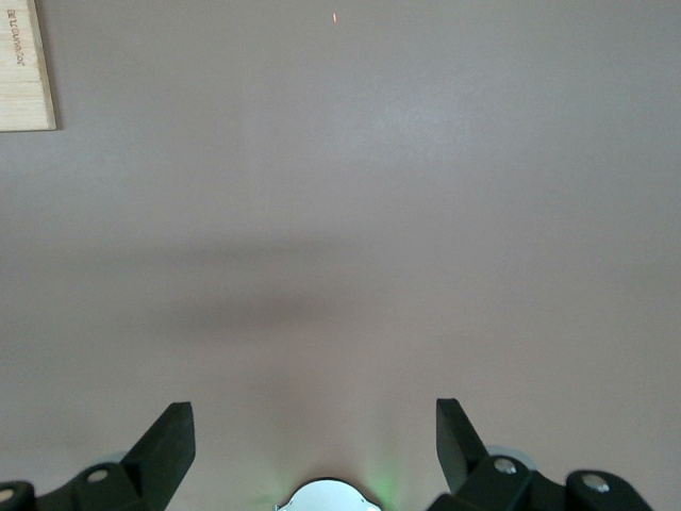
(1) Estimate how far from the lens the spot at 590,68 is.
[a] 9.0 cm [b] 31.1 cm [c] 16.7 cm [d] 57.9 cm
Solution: d
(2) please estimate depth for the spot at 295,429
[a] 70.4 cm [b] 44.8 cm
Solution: a
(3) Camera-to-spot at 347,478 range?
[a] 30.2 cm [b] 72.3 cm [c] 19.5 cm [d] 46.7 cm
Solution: b
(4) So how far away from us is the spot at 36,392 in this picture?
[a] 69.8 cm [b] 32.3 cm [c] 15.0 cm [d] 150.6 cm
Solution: a
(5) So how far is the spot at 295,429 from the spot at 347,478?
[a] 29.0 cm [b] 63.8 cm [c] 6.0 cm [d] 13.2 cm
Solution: d
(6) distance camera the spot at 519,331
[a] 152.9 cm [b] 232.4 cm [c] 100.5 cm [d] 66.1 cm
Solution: d
